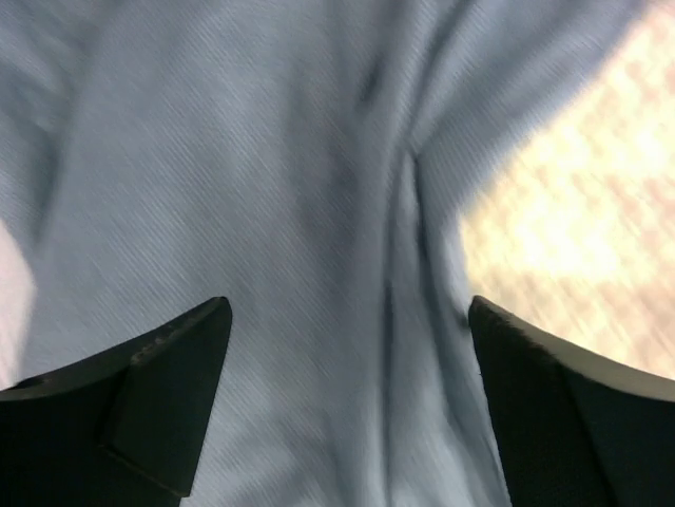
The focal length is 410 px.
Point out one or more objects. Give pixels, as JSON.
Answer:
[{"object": "pillow", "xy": [575, 222]}, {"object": "grey-blue pillowcase", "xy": [264, 211]}]

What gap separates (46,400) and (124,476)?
3.1 cm

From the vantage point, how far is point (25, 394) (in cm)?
6.4

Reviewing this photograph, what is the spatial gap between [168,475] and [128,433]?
26 millimetres

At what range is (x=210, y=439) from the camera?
0.522 feet

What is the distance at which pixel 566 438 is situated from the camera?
3.20 inches

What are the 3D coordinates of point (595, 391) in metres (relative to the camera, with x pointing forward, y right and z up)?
(0.072, 0.044, -0.024)

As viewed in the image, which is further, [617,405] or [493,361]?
[493,361]

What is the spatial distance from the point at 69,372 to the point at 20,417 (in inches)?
1.11

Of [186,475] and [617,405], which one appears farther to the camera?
[186,475]

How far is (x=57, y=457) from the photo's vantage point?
65mm

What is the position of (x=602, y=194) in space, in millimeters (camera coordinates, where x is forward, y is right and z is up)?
(172, 109, 25)

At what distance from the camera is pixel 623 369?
3.30 inches

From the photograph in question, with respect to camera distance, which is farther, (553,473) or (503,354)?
(503,354)

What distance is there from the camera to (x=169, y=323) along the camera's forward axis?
11.6 centimetres

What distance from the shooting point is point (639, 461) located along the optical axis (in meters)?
0.061

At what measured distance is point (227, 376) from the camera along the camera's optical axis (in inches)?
6.40
